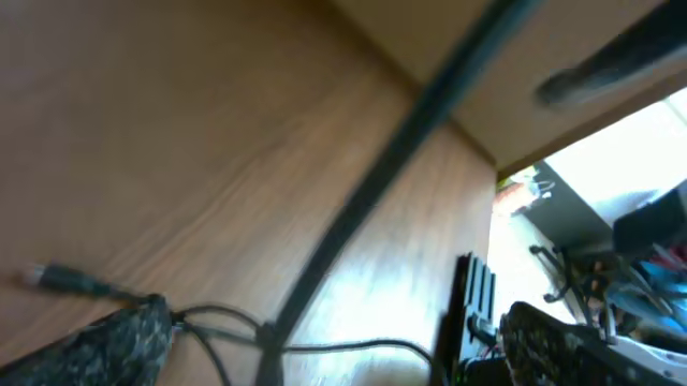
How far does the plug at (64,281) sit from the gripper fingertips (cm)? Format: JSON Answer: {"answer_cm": 26.3}
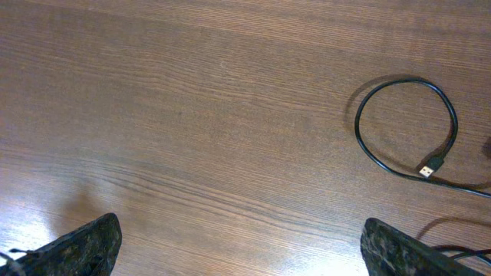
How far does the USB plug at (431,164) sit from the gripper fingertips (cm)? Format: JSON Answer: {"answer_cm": 36.0}
